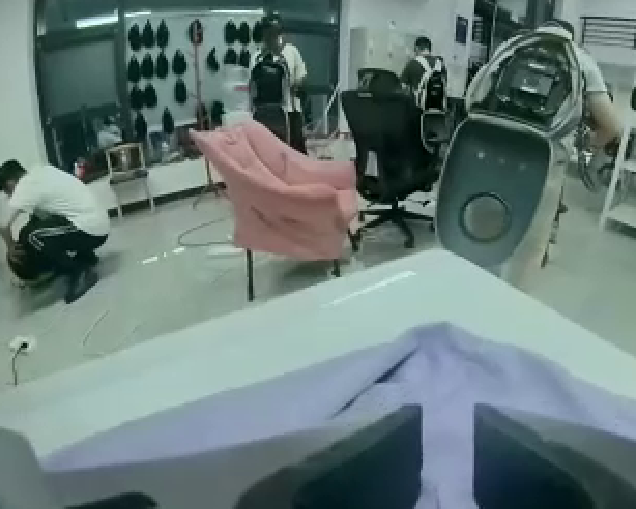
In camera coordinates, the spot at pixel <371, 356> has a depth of 23.0 centimetres.
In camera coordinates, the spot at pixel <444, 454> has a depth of 15.6 centimetres.
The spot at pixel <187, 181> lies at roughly 362.3 centimetres from the camera.
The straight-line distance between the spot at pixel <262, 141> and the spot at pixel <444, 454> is 185.6 centimetres.
